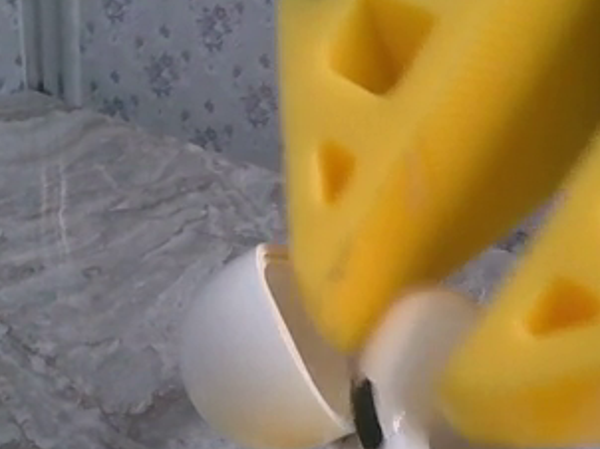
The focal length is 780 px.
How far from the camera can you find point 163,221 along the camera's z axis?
0.658 metres

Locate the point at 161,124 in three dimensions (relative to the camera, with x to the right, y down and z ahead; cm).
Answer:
(-14.7, -10.8, 88.8)

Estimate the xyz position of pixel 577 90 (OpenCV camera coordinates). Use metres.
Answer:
(0.035, -0.017, 0.096)

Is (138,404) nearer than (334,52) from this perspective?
No

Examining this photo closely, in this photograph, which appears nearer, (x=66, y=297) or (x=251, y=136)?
(x=66, y=297)

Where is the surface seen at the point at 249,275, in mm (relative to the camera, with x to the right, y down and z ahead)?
(-5, 5, 78)

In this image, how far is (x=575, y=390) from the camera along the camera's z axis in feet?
0.205

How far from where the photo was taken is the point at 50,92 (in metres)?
0.911

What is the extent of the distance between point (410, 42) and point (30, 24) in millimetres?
860

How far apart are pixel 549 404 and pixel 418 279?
2.6 centimetres

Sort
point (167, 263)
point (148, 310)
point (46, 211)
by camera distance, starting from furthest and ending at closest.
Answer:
1. point (46, 211)
2. point (167, 263)
3. point (148, 310)

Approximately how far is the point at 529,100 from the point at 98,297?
501mm

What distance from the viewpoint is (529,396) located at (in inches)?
2.50

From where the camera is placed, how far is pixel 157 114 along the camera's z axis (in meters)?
0.886

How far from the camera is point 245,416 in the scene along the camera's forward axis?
0.076 m

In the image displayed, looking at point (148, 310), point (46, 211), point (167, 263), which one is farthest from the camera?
point (46, 211)

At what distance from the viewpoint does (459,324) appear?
0.075m

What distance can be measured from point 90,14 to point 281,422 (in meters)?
0.861

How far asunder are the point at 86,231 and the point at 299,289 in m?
0.573

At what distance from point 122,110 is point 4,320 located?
1.393 feet

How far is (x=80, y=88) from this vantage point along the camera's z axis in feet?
3.006

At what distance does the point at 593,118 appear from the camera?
10.6 cm
